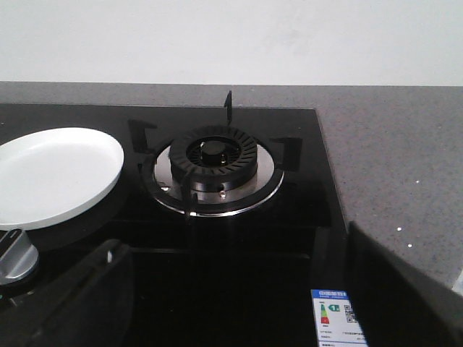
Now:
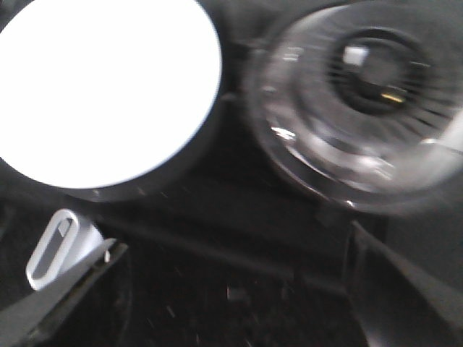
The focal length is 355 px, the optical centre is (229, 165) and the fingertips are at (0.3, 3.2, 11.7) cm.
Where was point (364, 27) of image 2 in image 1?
[203, 136]
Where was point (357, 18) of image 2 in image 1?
[199, 132]
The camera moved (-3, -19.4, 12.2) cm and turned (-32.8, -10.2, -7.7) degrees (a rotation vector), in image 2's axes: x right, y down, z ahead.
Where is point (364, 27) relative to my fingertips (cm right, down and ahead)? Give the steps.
Same point in image 1: (203, 136)
Lens distortion: small
With the camera's turn undone = (203, 136) rotated by (32.8, 10.2, 7.7) degrees = (291, -107)
Parallax in y = -107 - 27 = -134 px
Pixels from centre = -107 - 165 = -272 px
Depth = (focal length * move down - pixels from centre * move ahead) / parallax = (355 * (-19.4) - (-272) * 12.2) / (-134) = (-6887 - (-3318.4)) / (-134) = -3568.6 / (-134) = 26.6 cm
Right of the camera: about 10.0 cm
Down from the camera: about -10.2 cm
Offset = (right, down, depth) - fingertips = (10.0, -10.2, 26.6) - (0.3, 3.2, 11.7) = (9.7, -13.4, 14.9) cm
Would the fingertips close on that exact spot? no
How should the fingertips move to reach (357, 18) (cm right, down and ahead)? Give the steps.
Same point in image 1: (199, 132)
Lens distortion: small
With the camera's turn undone = (199, 132) rotated by (32.8, 10.2, 7.7) degrees = (287, -114)
Parallax in y = -114 - 18 = -132 px
Pixels from centre = -114 - 165 = -279 px
Depth = (focal length * move down - pixels from centre * move ahead) / parallax = (355 * (-19.4) - (-279) * 12.2) / (-132) = (-6887 - (-3403.8)) / (-132) = -3483.2 / (-132) = 26.4 cm
Right of the camera: about 9.4 cm
Down from the camera: about -10.8 cm
Offset = (right, down, depth) - fingertips = (9.4, -10.8, 26.4) - (0.3, 3.2, 11.7) = (9.1, -14.0, 14.7) cm
Would the fingertips close on that exact spot? no
